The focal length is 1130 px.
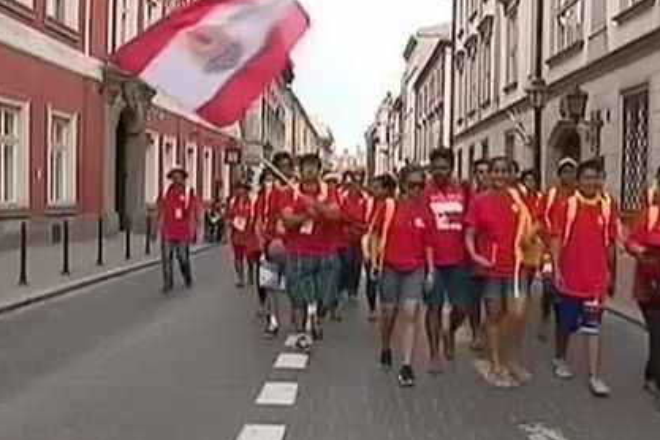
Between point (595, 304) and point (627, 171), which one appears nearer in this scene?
point (595, 304)

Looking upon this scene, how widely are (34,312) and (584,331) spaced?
7.73 m

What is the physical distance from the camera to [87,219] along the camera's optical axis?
99.7 ft

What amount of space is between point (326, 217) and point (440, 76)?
56.9 metres

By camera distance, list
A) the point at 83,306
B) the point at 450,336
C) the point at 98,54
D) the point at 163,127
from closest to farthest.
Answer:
the point at 450,336 → the point at 83,306 → the point at 98,54 → the point at 163,127

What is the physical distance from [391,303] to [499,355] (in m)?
1.00

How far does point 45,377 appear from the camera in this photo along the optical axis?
358 inches

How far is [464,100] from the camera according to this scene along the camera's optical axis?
53.5 meters

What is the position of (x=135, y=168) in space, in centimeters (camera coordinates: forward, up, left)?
(3626, 165, 625)

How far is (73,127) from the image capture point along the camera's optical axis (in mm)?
29455

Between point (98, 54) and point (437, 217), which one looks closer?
point (437, 217)

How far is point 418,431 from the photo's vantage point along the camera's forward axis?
23.7ft

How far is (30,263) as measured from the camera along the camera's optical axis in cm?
2102

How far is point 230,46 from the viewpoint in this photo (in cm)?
729

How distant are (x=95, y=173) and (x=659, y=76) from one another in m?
16.3

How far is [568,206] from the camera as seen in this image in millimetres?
9057

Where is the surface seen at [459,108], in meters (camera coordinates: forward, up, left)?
(55.81, 5.49, -6.38)

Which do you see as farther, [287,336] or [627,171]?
[627,171]

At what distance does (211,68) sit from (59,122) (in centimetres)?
2236

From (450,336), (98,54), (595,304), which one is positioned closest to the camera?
(595,304)

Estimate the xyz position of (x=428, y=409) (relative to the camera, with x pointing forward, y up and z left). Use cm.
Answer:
(802, -134, -70)

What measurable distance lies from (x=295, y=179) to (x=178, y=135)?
110 ft

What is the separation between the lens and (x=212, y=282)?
19.3 meters
